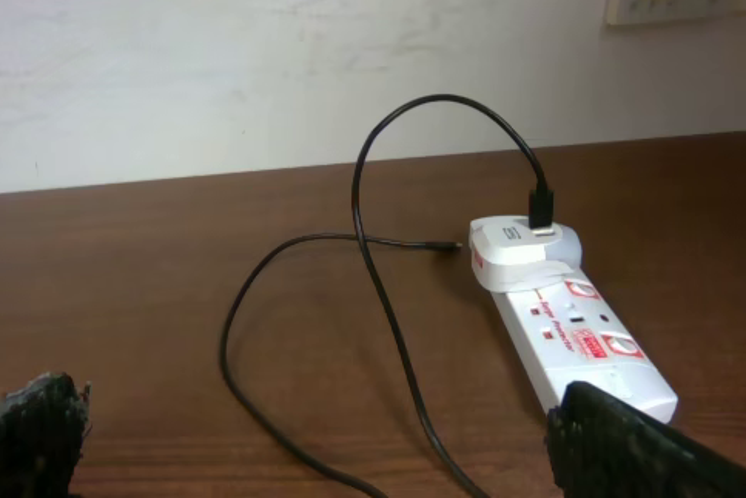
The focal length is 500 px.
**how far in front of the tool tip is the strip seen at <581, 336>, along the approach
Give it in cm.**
The strip seen at <581, 336>: 17.3 cm.

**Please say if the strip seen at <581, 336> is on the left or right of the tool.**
For the strip seen at <581, 336>, it's right.

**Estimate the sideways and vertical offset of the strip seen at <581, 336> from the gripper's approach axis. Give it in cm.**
Move the gripper 15.6 cm to the right and 11.8 cm down.

